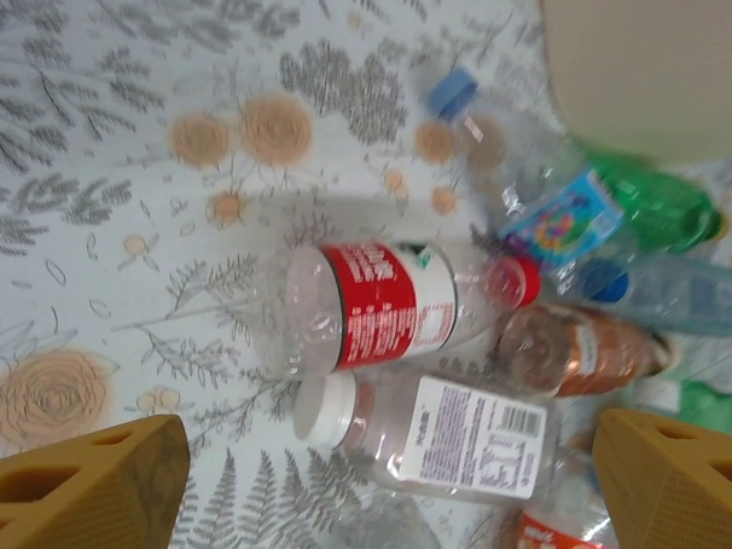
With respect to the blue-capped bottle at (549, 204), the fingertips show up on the left side of the frame.
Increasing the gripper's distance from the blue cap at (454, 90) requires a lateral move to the left.
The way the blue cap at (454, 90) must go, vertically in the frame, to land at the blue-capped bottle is down.
